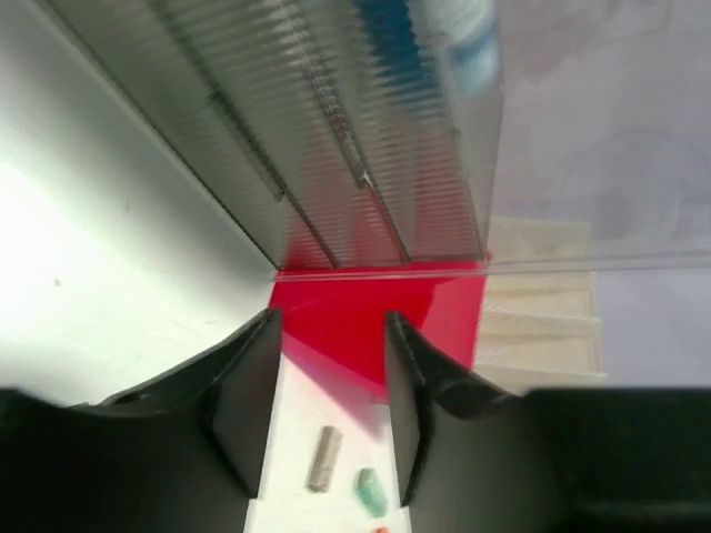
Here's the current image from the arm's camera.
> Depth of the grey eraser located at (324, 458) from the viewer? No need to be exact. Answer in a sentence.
The grey eraser located at (324, 458) lies at roughly 39 centimeters from the camera.
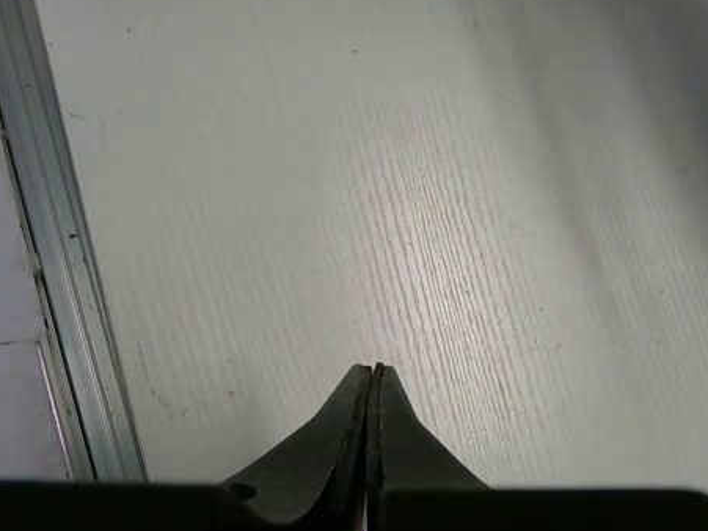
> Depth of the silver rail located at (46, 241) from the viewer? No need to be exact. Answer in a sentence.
The silver rail located at (46, 241) lies at roughly 27 centimeters from the camera.
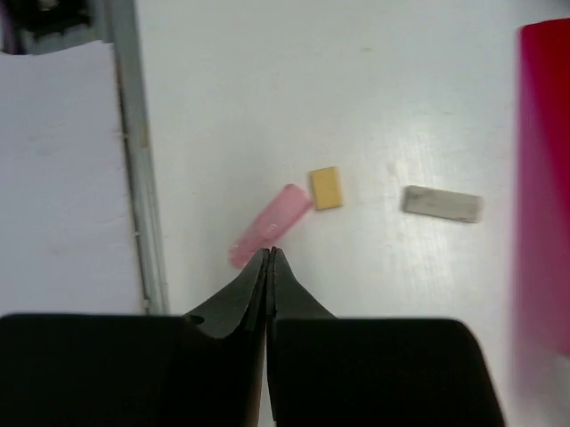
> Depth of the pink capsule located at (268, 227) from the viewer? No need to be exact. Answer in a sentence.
The pink capsule located at (268, 227) lies at roughly 29 centimeters from the camera.
